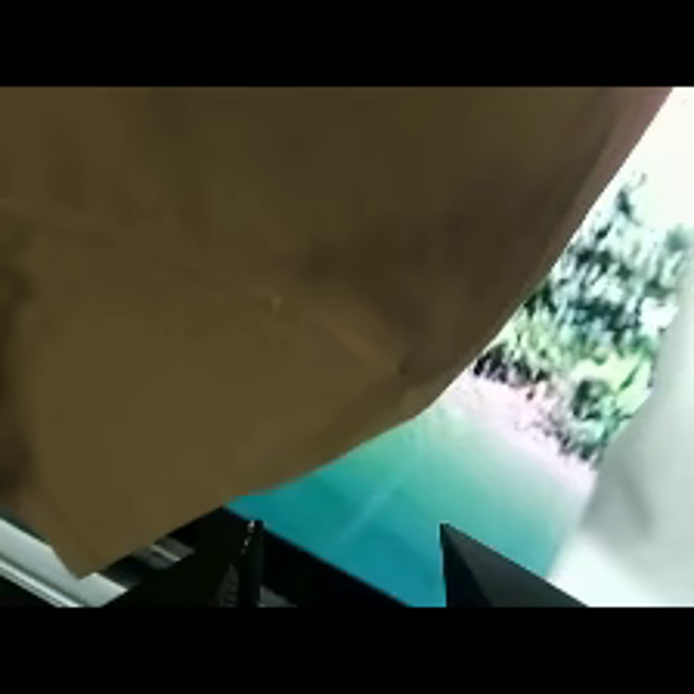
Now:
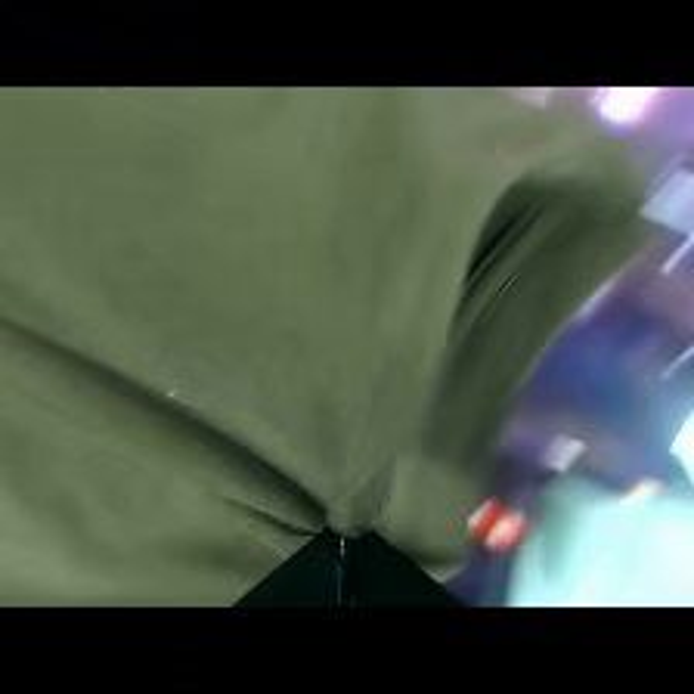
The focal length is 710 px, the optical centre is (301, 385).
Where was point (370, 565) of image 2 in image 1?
on the gripper
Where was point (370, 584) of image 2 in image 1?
on the gripper
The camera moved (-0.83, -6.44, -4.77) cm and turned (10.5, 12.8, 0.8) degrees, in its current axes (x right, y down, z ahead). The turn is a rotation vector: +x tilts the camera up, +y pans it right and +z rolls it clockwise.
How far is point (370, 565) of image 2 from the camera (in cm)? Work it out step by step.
Same point in image 1: it moves with the camera, so can't triangulate
Depth ≈ 13.2 cm
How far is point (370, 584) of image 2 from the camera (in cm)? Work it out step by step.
Same point in image 1: it moves with the camera, so can't triangulate
Depth ≈ 12.5 cm
